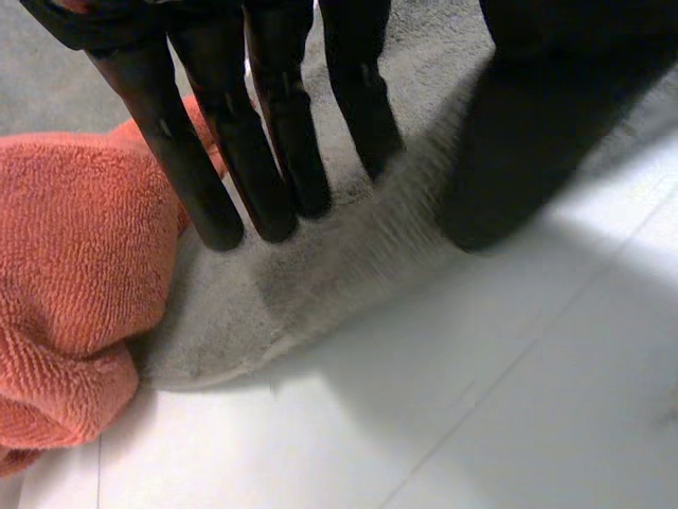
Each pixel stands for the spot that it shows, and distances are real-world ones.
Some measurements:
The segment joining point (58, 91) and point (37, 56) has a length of 1.5 inches.
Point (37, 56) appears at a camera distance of 17.9 inches.
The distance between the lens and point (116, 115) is 20.1 inches.
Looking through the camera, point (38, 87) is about 18.4 inches away.
